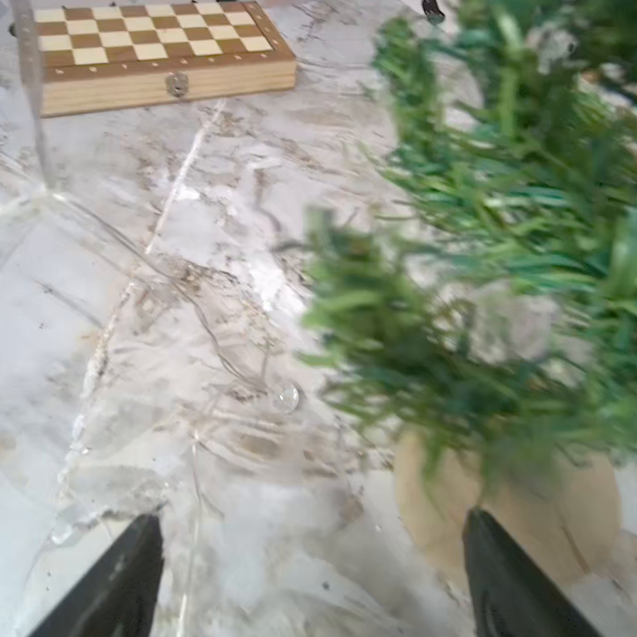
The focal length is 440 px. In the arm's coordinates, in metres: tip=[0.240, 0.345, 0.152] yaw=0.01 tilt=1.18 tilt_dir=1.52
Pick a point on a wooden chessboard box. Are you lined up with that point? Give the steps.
Wooden chessboard box: pixel (156, 54)
Where the gripper would land if lowered vertically: (273, 616)
Gap right in the image ≈ -0.136 m
Gap up in the image ≈ 0.384 m
Image right, in the arm's axes = (cos(yaw), sin(yaw)) = (cos(0.01), sin(0.01)) = (1.000, 0.010)
Image up, in the arm's axes = (-sin(yaw), cos(yaw)) = (-0.010, 1.000)
Move = gap right × image right + gap up × image up = -0.136 × (1.000, 0.010) + 0.384 × (-0.010, 1.000) = (-0.140, 0.383) m
Goal = tip + move = (0.240, 0.345) + (-0.140, 0.383) = (0.100, 0.728) m
Distance to move = √((-0.140)² + 0.383²) = 0.408 m
Lined up (within 0.02 m)? 0.408 ≥ 0.02, so no
